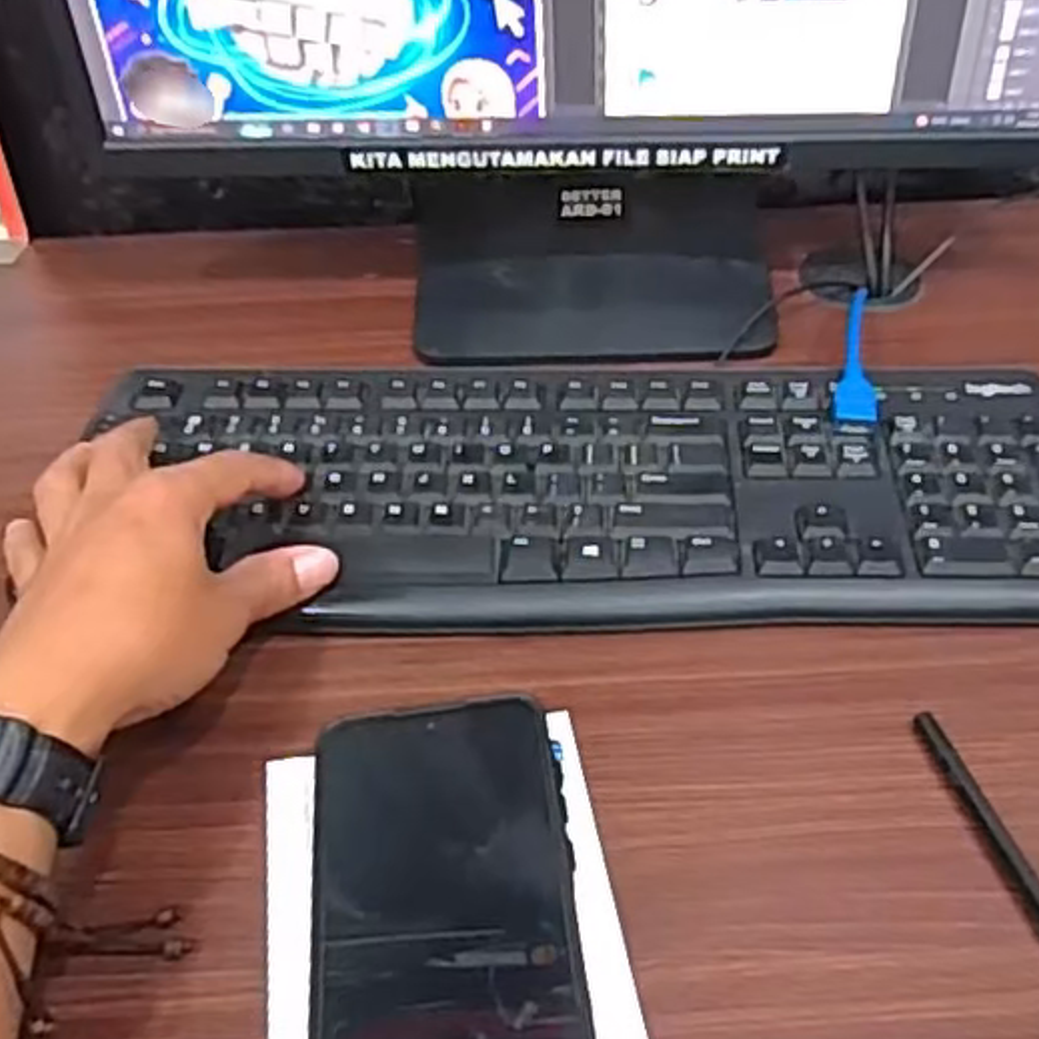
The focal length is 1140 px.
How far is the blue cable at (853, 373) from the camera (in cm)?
53.3
